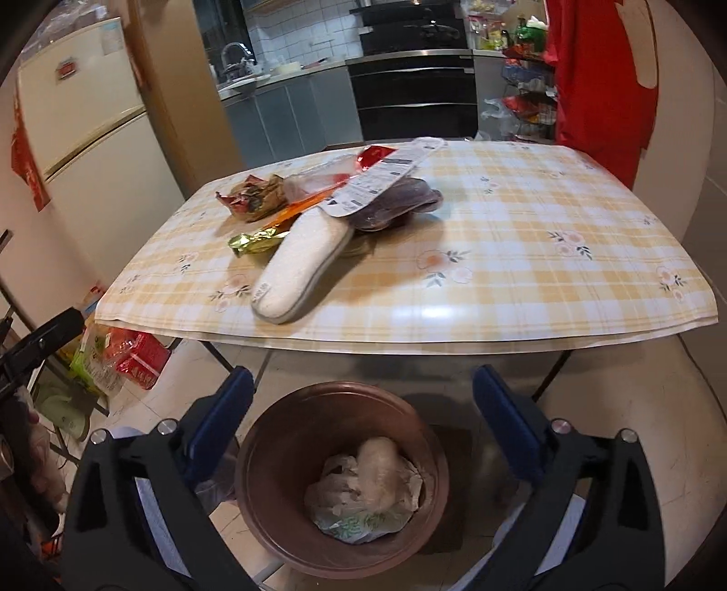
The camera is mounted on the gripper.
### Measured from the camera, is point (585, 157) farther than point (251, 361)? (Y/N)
N

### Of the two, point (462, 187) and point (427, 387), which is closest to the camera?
point (462, 187)

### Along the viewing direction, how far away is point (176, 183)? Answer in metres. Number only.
0.887

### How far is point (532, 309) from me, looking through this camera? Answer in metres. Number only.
0.247

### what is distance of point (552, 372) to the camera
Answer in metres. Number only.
0.496

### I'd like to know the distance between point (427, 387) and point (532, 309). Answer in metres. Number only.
0.531

